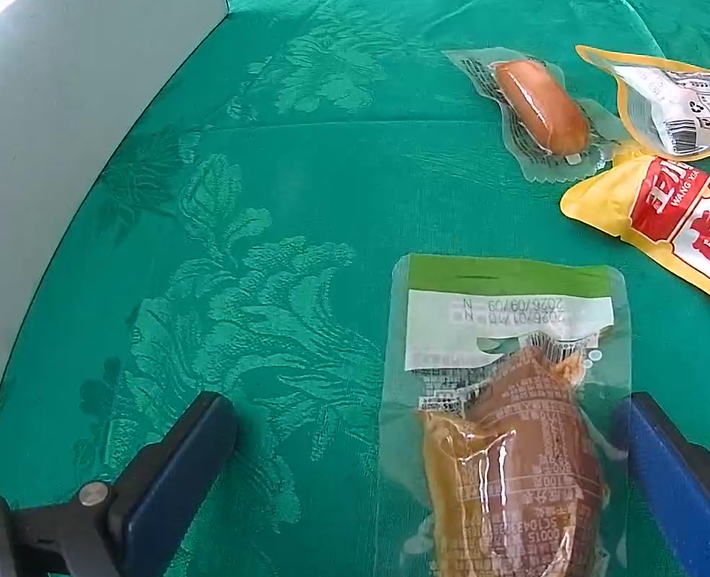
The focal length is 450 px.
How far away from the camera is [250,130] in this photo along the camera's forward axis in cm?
19.3

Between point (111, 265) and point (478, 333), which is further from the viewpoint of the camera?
point (111, 265)

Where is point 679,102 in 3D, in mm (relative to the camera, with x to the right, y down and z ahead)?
(142, -83, 145)

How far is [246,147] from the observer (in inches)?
7.32

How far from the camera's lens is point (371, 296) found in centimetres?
13.6

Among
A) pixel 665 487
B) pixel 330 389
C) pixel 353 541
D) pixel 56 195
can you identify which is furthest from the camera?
pixel 56 195

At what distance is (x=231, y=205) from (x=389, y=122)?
0.249ft

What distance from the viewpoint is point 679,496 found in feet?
0.215

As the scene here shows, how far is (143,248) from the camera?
16.1 cm

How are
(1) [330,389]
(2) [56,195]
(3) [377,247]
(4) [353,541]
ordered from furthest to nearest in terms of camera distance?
(2) [56,195] > (3) [377,247] > (1) [330,389] > (4) [353,541]

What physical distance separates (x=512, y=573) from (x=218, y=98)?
23.7 cm

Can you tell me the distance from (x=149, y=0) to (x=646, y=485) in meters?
0.311

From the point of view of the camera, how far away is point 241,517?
104 mm

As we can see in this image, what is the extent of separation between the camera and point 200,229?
0.162m

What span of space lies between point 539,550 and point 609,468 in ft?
0.133

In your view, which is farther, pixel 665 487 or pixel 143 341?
pixel 143 341

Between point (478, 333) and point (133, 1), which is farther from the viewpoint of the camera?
point (133, 1)

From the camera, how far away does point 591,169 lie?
0.153 meters

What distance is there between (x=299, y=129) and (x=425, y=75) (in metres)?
0.071

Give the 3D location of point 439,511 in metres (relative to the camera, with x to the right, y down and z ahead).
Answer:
(0.017, 0.049, 0.087)

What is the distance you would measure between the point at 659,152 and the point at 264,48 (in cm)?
22.8

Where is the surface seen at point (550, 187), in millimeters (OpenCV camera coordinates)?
(72, -38, 151)

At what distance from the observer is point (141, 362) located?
133 millimetres
